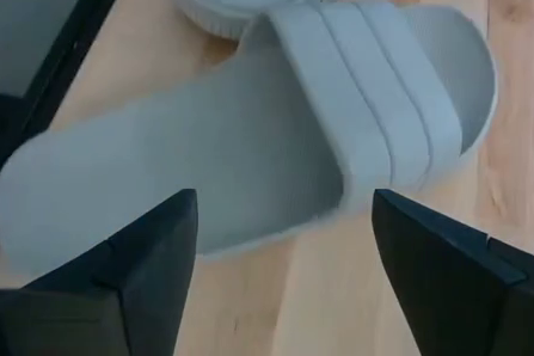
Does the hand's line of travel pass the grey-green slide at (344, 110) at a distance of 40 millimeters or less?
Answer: yes
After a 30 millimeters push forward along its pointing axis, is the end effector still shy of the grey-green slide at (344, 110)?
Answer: yes
